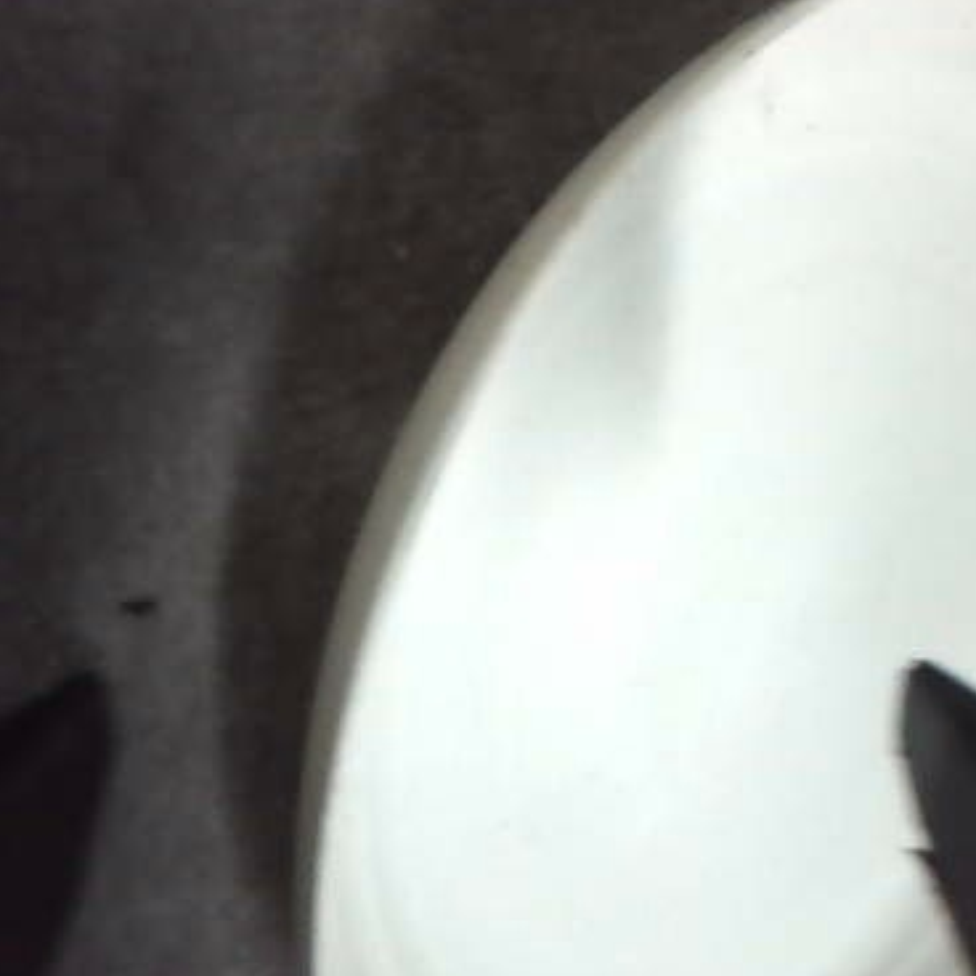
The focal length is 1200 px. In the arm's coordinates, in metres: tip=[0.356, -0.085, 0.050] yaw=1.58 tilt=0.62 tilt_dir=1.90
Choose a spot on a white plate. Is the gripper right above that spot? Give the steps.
White plate: pixel (892, 356)
Going straight down, the gripper lands at: (412, 639)
Offset right in the image ≈ 0.089 m
Offset up in the image ≈ 0.026 m
Image right, in the arm's axes = (cos(yaw), sin(yaw)) = (cos(1.58), sin(1.58)) = (-0.009, 1.000)
Image up, in the arm's axes = (-sin(yaw), cos(yaw)) = (-1.000, -0.009)
Move = offset right × image right + offset up × image up = 0.089 × (-0.009, 1.000) + 0.026 × (-1.000, -0.009) = (-0.027, 0.089) m
Goal = tip + move = (0.356, -0.085) + (-0.027, 0.089) = (0.329, 0.004) m
Distance to move = √((-0.027)² + 0.089²) = 0.093 m
Lined up (within 0.02 m)? 0.093 ≥ 0.02, so no
